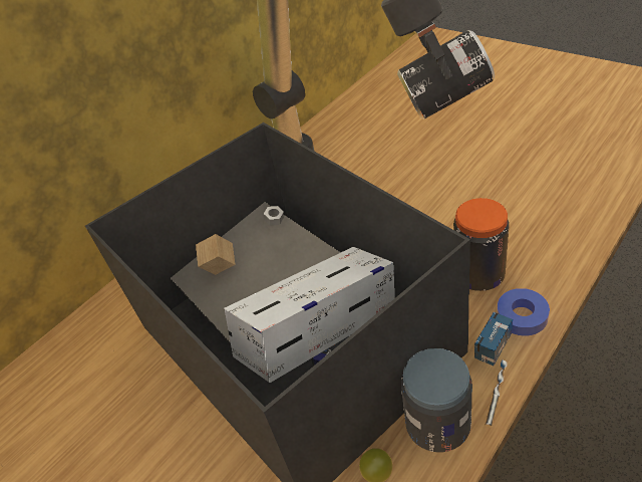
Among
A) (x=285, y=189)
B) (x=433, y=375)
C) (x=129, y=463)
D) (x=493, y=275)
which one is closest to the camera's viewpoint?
(x=433, y=375)

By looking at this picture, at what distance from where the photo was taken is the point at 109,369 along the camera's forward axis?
3.006 ft

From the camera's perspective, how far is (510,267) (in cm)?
93.2

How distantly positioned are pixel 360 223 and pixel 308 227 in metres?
0.170

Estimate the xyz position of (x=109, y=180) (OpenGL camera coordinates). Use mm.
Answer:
(-336, 97, -980)

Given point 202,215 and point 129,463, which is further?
point 202,215

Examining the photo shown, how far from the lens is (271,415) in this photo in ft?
1.896

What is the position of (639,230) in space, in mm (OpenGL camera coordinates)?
(1152, 38, -2138)

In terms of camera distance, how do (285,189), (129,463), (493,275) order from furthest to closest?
(285,189) → (493,275) → (129,463)

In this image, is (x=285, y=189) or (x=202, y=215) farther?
(x=285, y=189)

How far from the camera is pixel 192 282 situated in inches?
34.94

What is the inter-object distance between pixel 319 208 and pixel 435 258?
9.62 inches

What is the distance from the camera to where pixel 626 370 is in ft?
5.762

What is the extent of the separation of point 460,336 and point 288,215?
391 mm

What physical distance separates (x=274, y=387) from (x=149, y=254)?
10.53 inches

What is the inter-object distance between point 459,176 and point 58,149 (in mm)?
672

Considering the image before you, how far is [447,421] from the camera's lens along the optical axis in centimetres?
68.2

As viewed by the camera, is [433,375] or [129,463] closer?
[433,375]

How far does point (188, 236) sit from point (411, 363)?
411 mm

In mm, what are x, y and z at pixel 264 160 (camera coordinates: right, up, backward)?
(-90, 128, -962)

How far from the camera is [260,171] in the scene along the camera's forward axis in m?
0.967

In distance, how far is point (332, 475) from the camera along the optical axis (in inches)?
28.62

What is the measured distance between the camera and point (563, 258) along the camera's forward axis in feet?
3.044
